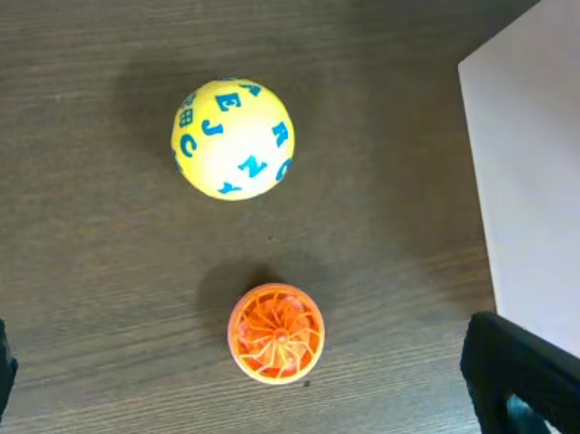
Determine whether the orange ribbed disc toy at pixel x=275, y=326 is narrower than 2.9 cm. No.
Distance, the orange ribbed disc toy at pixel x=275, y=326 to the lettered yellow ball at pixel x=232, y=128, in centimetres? ~10.6 cm.
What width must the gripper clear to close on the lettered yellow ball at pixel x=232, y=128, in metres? ~0.063 m.
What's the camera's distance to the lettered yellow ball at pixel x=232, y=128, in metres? ~0.232 m.
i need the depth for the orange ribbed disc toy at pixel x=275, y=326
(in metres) ~0.251 m.
